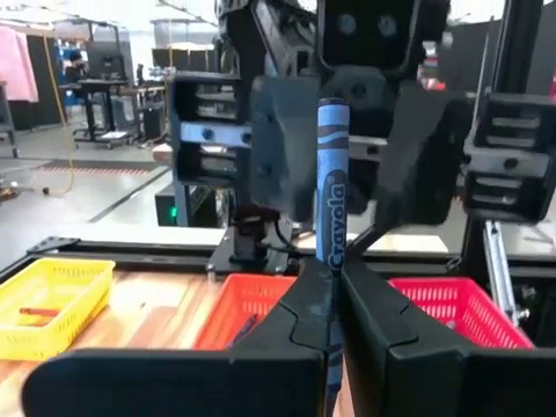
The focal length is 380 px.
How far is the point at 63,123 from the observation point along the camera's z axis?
541.3cm

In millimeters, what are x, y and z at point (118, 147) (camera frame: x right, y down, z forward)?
(-2222, -851, 5387)

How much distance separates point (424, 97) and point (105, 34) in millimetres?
5865

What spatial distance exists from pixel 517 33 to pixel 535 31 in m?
0.022

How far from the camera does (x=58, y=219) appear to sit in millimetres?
3103

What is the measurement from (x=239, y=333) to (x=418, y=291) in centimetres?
23.9

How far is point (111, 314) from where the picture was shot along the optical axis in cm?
52.6

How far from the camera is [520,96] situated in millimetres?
159

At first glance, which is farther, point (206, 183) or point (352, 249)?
point (352, 249)

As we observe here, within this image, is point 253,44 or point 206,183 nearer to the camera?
point 206,183

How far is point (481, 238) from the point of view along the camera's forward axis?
0.542m

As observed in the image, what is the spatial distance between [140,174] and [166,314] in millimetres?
4086

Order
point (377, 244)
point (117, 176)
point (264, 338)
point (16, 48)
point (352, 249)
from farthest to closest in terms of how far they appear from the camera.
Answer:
point (16, 48)
point (117, 176)
point (377, 244)
point (352, 249)
point (264, 338)

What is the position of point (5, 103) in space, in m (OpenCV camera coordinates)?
(-3.396, -1.307, 4.857)

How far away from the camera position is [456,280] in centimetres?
48.3

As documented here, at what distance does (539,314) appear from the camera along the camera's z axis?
57.5 cm

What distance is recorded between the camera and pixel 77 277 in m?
0.549

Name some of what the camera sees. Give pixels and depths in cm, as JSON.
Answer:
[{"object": "blue crayon", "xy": [330, 184], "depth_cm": 9.9}]
